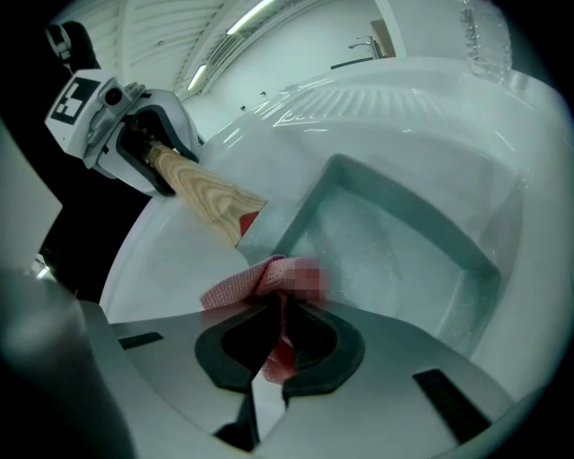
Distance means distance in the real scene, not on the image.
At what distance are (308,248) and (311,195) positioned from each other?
0.145ft

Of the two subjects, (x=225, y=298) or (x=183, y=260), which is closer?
(x=225, y=298)

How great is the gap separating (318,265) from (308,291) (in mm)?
22

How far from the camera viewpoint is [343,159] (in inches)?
3.45

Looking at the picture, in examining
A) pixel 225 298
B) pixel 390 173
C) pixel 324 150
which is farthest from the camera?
pixel 324 150

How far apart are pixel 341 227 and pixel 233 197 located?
0.289 feet

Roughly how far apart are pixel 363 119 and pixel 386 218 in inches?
3.91

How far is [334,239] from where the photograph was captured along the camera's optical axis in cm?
11.0

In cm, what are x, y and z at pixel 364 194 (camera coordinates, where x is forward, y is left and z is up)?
(10.2, -6.5, 2.7)

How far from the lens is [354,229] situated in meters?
0.11

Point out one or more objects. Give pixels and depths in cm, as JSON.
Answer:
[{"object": "pan", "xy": [403, 259], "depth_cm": 9.4}, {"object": "pink scrubber", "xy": [256, 280], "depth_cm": 9.7}]

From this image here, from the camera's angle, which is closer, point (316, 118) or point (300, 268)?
point (300, 268)

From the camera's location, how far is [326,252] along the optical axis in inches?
4.30

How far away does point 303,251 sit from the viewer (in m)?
0.11

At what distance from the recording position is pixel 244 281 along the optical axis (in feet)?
0.31

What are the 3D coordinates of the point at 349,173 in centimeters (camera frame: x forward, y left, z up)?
(9.4, -4.8, 4.1)

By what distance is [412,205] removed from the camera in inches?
3.09

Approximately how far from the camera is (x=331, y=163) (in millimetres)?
91
